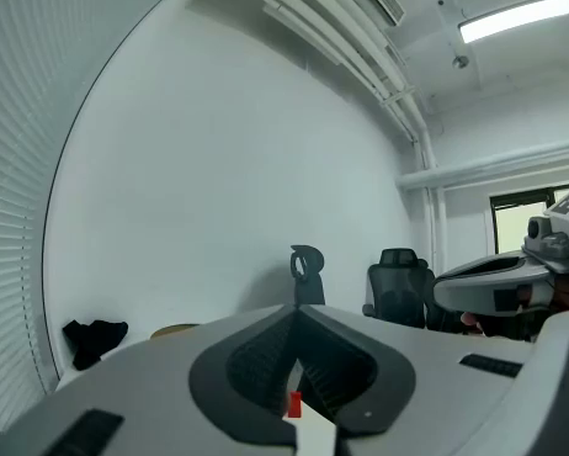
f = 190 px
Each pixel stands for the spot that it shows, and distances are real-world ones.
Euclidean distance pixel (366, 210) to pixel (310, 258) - 113.3 centimetres
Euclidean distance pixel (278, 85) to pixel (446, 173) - 216.3 centimetres
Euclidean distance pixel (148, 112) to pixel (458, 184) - 321.5 centimetres
